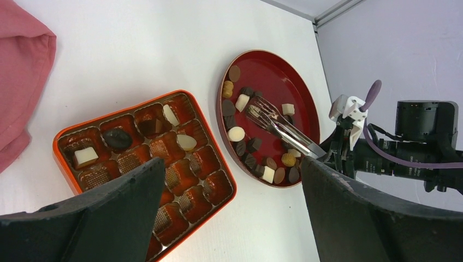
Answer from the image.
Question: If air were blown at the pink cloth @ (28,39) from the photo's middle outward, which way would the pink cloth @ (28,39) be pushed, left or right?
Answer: Left.

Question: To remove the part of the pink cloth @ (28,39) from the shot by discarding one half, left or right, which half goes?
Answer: Left.

